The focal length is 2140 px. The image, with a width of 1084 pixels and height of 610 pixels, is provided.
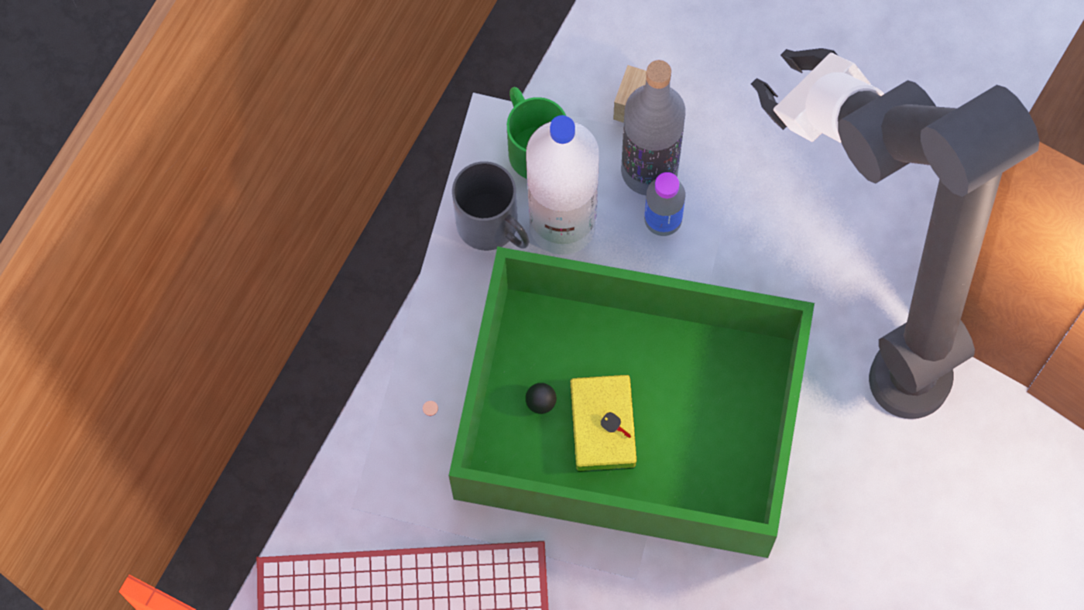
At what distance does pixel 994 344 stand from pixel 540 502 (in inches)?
23.62

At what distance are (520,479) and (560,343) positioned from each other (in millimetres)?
246

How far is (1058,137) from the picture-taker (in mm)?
2160

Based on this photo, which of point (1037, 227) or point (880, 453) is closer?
point (1037, 227)

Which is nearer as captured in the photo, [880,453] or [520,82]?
[880,453]

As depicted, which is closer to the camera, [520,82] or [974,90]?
[974,90]

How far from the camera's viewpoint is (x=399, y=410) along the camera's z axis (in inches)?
107.38

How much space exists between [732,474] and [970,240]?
0.555 meters

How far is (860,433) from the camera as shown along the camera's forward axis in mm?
2712

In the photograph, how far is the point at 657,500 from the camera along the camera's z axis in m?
2.682

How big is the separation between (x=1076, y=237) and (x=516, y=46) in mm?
1665

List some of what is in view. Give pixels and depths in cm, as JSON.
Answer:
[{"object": "ball", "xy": [540, 398], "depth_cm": 268.7}, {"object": "sponge", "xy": [589, 429], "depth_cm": 268.1}]

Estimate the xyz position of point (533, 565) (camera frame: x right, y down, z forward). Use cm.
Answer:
(-1.1, 32.2, 264.2)

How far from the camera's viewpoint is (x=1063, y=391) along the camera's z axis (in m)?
2.647

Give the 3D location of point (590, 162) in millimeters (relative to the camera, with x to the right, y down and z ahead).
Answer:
(58, -172, 2572)

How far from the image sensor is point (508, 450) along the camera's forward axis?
270.5 cm

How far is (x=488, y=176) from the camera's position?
2761 millimetres

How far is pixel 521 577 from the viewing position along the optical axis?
2.641 meters
